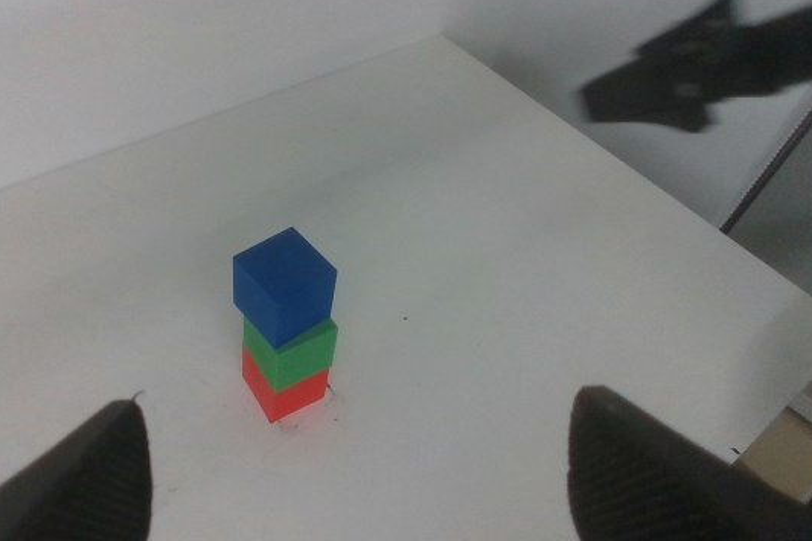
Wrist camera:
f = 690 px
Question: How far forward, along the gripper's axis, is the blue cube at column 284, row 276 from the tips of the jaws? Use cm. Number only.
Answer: 31.3

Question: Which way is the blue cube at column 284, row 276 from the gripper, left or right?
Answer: left

